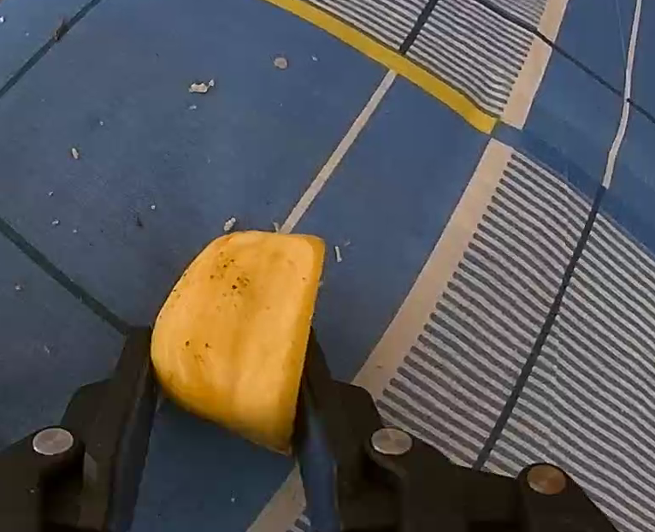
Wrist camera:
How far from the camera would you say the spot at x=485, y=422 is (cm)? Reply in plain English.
Somewhere near 12.9 cm.
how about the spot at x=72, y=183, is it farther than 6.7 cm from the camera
Yes
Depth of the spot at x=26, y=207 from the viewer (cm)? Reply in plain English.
Around 12.3 cm.
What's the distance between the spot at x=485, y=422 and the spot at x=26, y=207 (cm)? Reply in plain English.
I get 13.4 cm.
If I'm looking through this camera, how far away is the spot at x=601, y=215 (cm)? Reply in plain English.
About 15.0 cm from the camera.
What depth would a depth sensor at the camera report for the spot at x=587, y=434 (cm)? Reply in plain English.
Maybe 13.3 cm.
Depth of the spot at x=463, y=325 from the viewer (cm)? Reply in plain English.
Somewhere near 13.4 cm.
